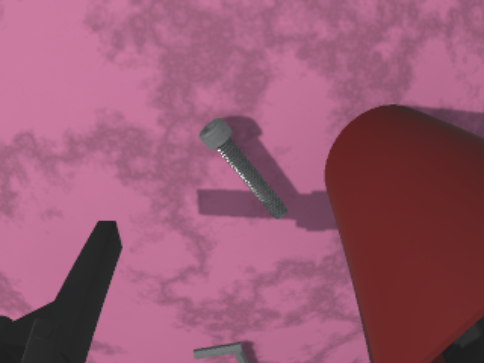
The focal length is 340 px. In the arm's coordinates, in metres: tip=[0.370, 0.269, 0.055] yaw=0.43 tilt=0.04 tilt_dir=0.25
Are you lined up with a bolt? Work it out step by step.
Bolt: at (241, 165)
Spot straight below the gripper: (250, 193)
Error right in the image ≈ -0.004 m
Error up in the image ≈ 0.015 m
Image right, in the arm's axes = (cos(yaw), sin(yaw)) = (cos(0.43), sin(0.43)) = (0.909, 0.417)
Image up, in the arm's axes = (-sin(yaw), cos(yaw)) = (-0.417, 0.909)
Move = error right * image right + error up * image up = -0.004 * (0.909, 0.417) + 0.015 * (-0.417, 0.909) = (-0.010, 0.012) m
New position = tip + move = (0.370, 0.269) + (-0.010, 0.012) = (0.360, 0.281) m
Length of the move = sqrt((-0.010)^2 + 0.012^2) = 0.016 m
Lined up (within 0.02 m)? 0.016 < 0.02, so yes
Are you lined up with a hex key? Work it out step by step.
Hex key: at (241, 357)
Spot straight below the gripper: (250, 193)
Error right in the image ≈ -0.002 m
Error up in the image ≈ -0.103 m
Image right, in the arm's axes = (cos(yaw), sin(yaw)) = (cos(0.43), sin(0.43)) = (0.909, 0.417)
Image up, in the arm's axes = (-sin(yaw), cos(yaw)) = (-0.417, 0.909)
Move = error right * image right + error up * image up = -0.002 * (0.909, 0.417) + (-0.103) * (-0.417, 0.909) = (0.041, -0.094) m
New position = tip + move = (0.370, 0.269) + (0.041, -0.094) = (0.411, 0.175) m
Length of the move = sqrt(0.041^2 + (-0.094)^2) = 0.103 m
Lined up (within 0.02 m)? 0.103 >= 0.02, so no
